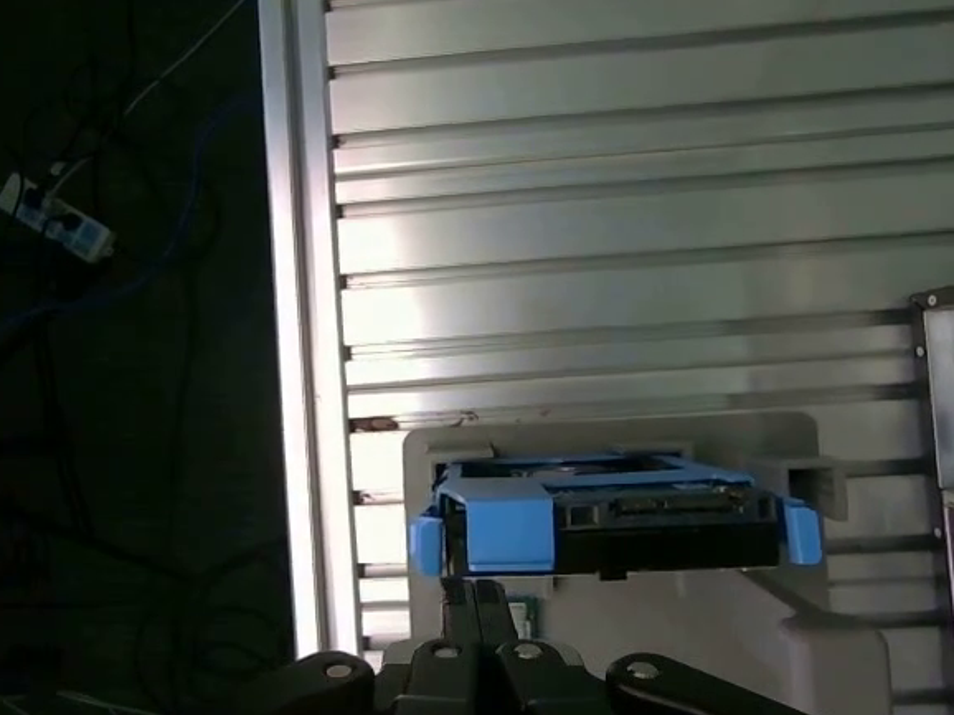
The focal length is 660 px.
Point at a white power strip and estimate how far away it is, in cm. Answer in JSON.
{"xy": [55, 222], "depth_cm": 120.9}
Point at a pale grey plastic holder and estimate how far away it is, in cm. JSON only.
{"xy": [857, 651], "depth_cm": 20.1}
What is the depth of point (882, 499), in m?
0.341
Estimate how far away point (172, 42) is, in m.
1.234
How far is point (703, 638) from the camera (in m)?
0.339
